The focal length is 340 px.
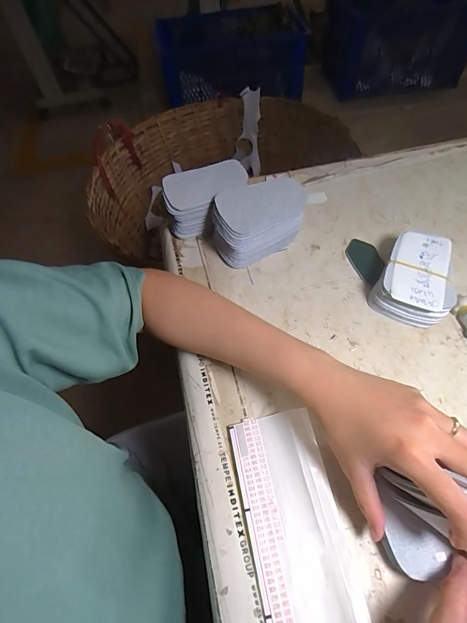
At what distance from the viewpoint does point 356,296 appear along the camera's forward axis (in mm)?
389

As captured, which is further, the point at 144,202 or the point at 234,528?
the point at 144,202

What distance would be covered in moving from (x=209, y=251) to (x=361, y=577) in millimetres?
361

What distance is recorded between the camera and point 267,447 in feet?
0.998

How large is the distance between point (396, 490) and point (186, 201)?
35.2 centimetres

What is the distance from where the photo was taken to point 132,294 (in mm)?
334

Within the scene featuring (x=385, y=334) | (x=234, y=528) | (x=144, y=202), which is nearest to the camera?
(x=234, y=528)

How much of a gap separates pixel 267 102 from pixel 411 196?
2.727 ft

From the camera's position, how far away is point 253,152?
121.1cm

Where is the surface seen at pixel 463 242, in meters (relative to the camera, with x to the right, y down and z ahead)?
(0.290, -0.087, 0.424)

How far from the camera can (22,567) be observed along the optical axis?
0.167 meters

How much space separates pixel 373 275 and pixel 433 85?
243.0cm

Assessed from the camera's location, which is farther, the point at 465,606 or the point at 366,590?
the point at 366,590

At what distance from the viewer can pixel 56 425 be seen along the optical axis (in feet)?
0.725

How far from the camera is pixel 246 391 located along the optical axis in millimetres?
339

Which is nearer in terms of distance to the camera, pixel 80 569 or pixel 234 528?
pixel 80 569

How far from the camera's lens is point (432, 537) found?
25.0 cm

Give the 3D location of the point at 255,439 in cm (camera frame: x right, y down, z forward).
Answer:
(2.0, 11.7, 30.7)

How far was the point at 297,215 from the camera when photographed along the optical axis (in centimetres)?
39.3

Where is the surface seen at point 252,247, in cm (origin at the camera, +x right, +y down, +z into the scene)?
(2.2, -7.4, 39.0)

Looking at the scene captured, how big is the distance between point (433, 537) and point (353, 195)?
408 mm

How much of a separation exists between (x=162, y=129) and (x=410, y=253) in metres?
1.070

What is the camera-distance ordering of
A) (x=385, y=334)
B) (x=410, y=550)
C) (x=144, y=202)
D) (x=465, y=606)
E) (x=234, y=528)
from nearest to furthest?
(x=465, y=606) < (x=410, y=550) < (x=234, y=528) < (x=385, y=334) < (x=144, y=202)
